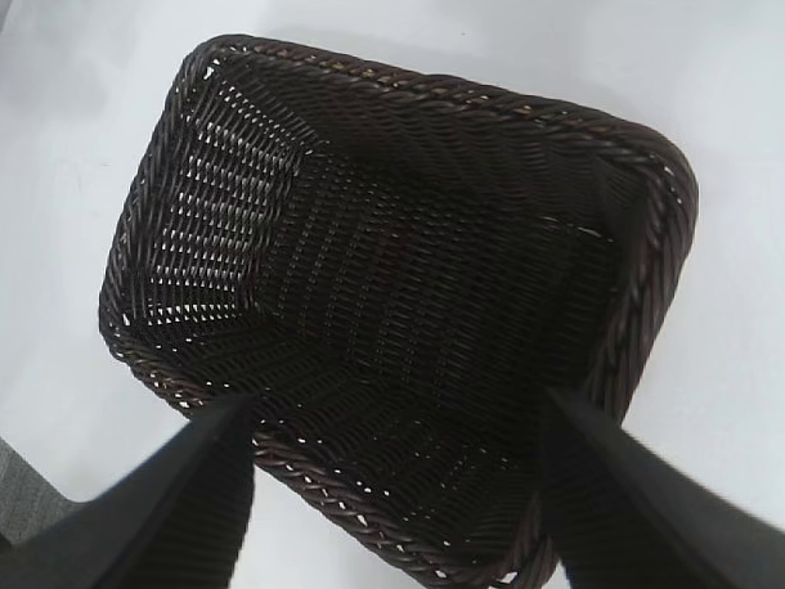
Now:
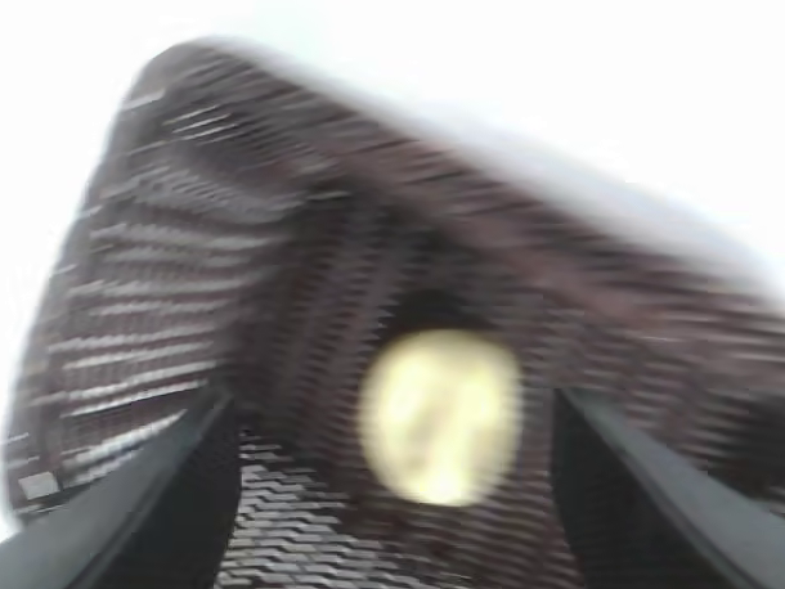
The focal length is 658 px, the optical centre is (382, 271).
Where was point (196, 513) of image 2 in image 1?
on the gripper
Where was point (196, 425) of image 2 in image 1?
on the gripper
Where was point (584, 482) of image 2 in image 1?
on the gripper
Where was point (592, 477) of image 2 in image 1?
on the gripper
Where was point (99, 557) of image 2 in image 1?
on the gripper
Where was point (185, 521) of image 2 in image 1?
on the gripper
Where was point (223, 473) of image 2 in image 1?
on the gripper
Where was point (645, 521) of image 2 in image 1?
on the gripper
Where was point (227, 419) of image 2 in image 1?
on the gripper
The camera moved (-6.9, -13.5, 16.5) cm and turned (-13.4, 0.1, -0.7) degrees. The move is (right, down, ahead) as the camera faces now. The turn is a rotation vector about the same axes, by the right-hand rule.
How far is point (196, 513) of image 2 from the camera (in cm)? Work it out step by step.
Same point in image 1: it moves with the camera, so can't triangulate
Estimated depth ≈ 10.0 cm
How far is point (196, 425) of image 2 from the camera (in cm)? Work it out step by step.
Same point in image 1: it moves with the camera, so can't triangulate
Estimated depth ≈ 10.4 cm
